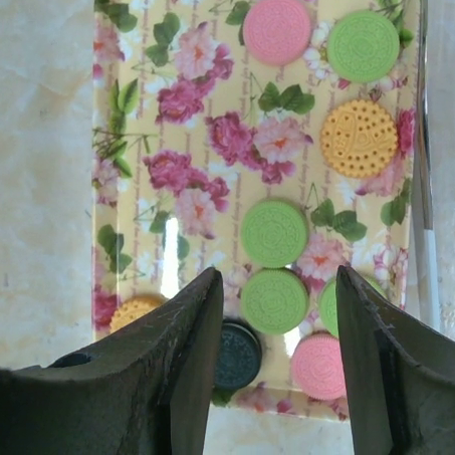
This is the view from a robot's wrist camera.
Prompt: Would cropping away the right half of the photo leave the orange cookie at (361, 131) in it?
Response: no

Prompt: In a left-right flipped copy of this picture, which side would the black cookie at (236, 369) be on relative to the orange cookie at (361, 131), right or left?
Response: right

